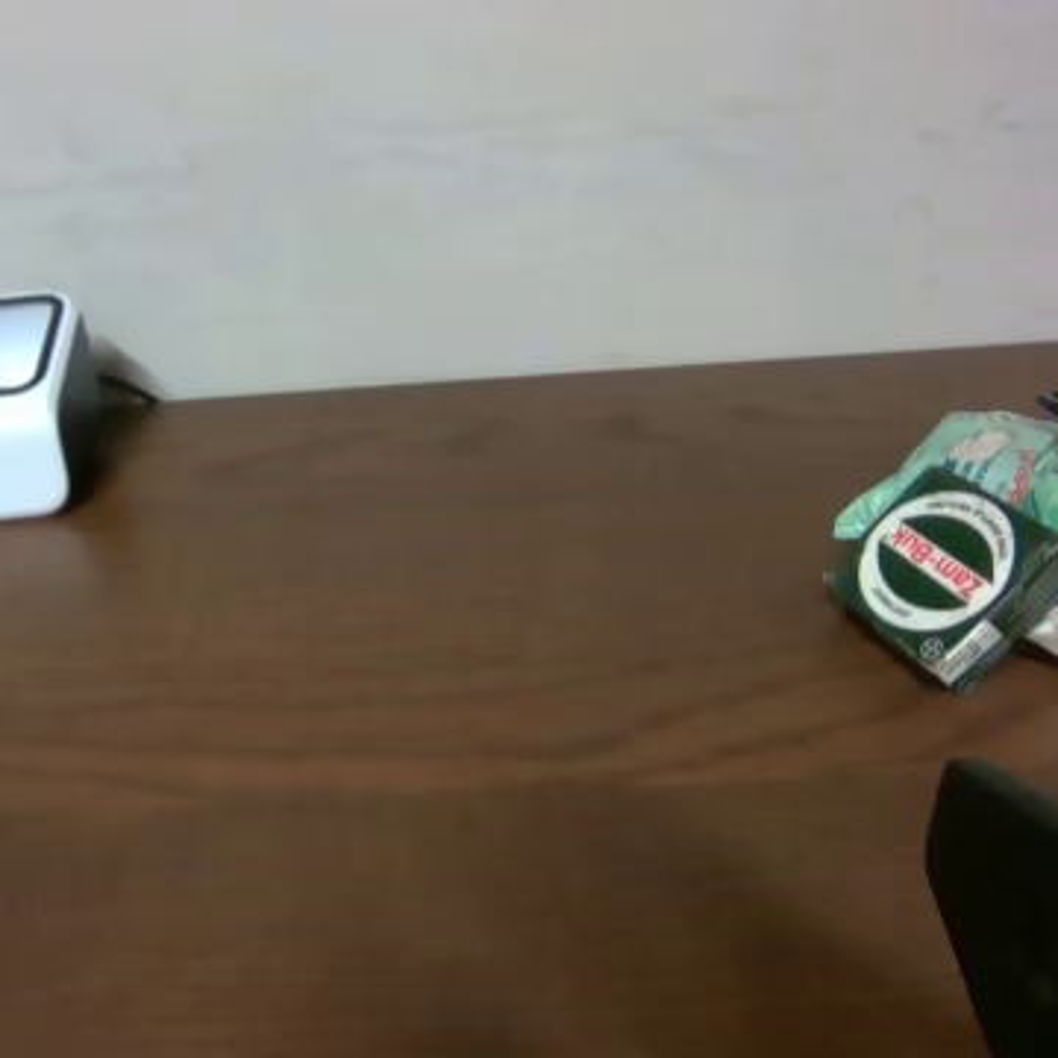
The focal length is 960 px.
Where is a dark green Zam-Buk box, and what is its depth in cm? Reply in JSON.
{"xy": [956, 574], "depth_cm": 33.6}
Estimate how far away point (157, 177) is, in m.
0.552
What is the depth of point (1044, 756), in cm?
31.2
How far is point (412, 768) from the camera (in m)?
0.330
